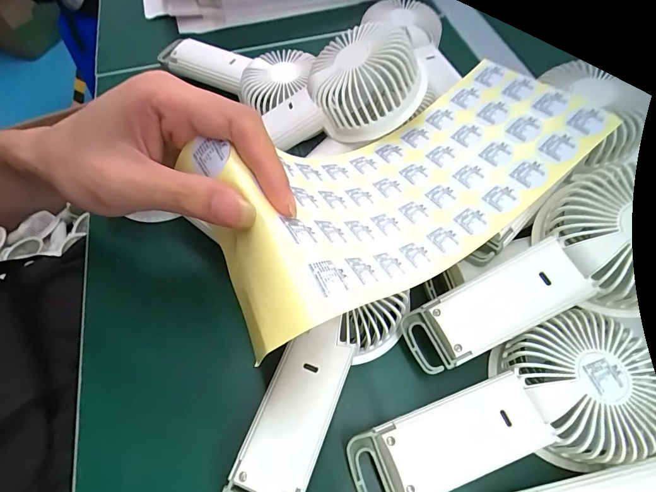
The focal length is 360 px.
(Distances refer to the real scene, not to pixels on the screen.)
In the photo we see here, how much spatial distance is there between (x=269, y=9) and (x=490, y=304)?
1.325ft

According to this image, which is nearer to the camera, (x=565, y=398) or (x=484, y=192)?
(x=565, y=398)

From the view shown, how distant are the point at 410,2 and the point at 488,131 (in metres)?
0.18

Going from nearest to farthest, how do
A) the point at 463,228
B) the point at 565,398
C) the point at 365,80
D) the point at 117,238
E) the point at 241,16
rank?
1. the point at 565,398
2. the point at 463,228
3. the point at 365,80
4. the point at 117,238
5. the point at 241,16

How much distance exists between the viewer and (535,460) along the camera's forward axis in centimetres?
21.0

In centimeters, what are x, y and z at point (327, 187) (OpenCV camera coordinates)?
(-0.1, -3.6, 22.2)

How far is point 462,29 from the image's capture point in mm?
590

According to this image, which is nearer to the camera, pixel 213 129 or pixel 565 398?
pixel 213 129

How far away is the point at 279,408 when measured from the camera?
0.20m

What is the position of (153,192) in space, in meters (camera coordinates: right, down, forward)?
(-0.077, -0.024, 0.160)

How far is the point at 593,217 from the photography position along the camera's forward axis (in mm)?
200

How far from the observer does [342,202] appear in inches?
8.60

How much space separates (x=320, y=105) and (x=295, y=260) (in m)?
0.16

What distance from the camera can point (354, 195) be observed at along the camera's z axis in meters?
0.23

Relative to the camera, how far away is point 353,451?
7.80 inches

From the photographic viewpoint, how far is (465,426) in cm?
19.4

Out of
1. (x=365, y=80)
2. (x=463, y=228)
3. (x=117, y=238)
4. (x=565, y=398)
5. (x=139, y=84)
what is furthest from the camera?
(x=117, y=238)

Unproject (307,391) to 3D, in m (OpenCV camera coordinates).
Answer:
(-0.012, 0.082, 0.205)

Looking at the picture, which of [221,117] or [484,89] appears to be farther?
[484,89]

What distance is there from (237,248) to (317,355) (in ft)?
0.27

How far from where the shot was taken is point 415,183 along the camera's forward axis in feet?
0.82

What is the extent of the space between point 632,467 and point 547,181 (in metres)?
0.16

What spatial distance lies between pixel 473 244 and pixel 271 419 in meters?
0.16
